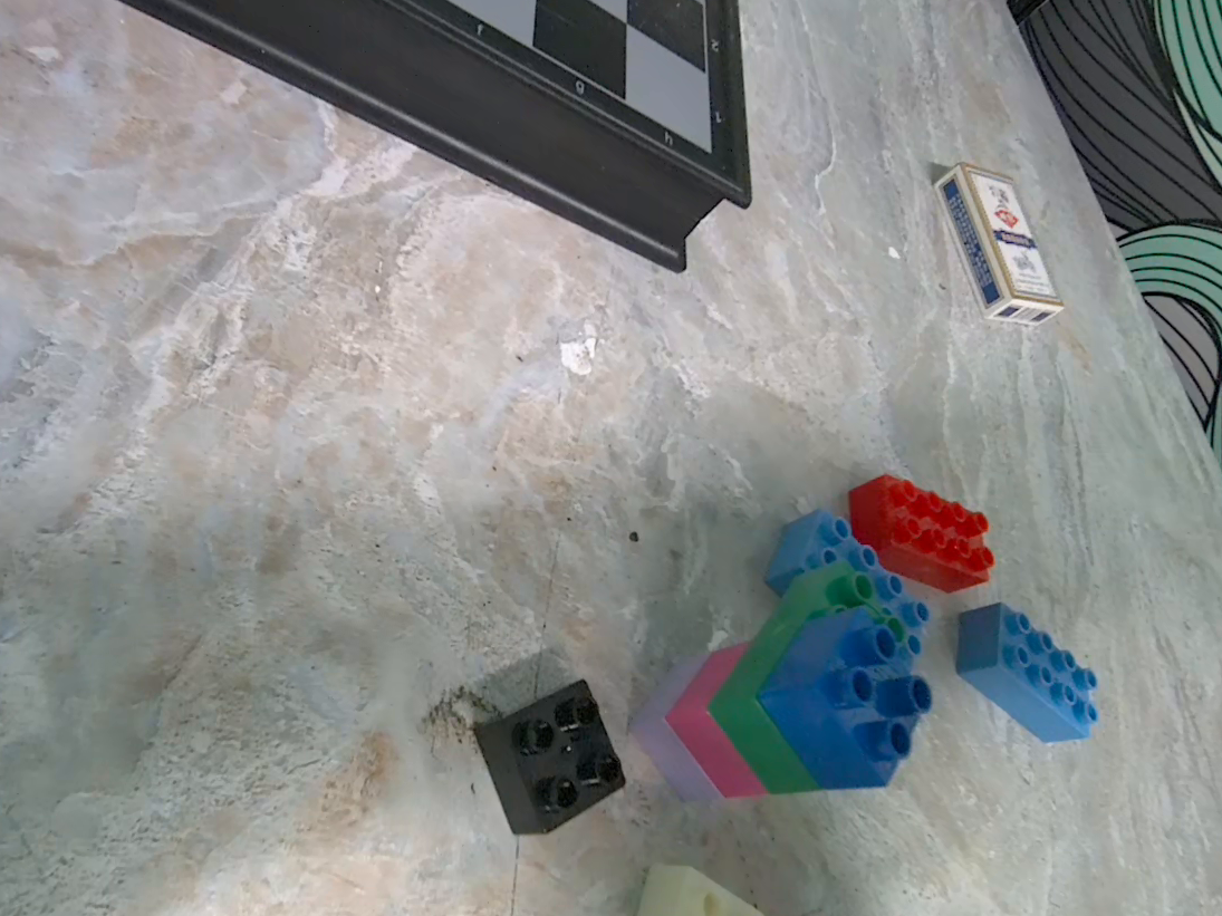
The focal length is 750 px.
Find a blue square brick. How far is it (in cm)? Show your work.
Pixel: (1029, 675)
Endpoints: (1000, 706), (1052, 641)
Apparent span = sqrt((1052 - 1000)^2 + (706 - 641)^2) = 83 px
Physical span ≈ 3.5 cm
Depth = focal length * physical span / apparent span = 750 * 3.5 / 83 = 31.6 cm
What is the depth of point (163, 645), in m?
0.192
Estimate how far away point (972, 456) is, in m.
0.393
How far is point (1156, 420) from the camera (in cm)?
52.4
